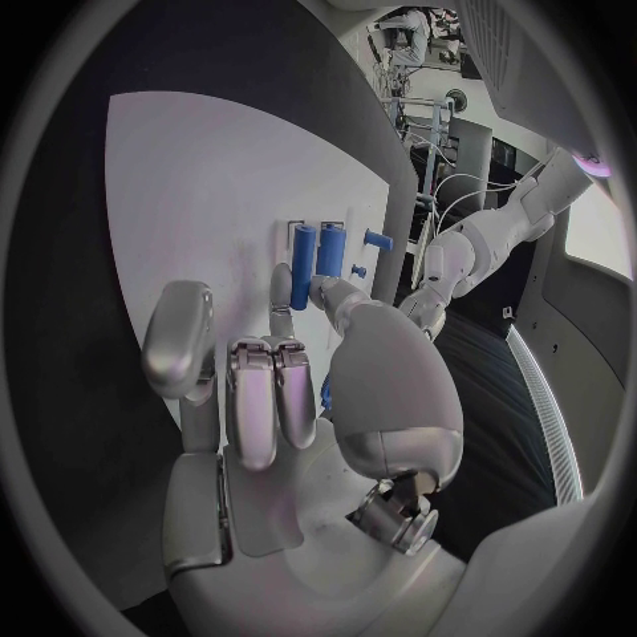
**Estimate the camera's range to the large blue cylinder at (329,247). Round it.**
Approximately 0.16 m.

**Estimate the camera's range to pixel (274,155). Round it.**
Approximately 0.11 m.

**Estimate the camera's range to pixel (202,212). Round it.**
Approximately 0.09 m.

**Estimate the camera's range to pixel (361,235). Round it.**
Approximately 0.25 m.

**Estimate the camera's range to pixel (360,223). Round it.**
Approximately 0.24 m.

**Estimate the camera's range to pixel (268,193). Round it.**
Approximately 0.12 m.

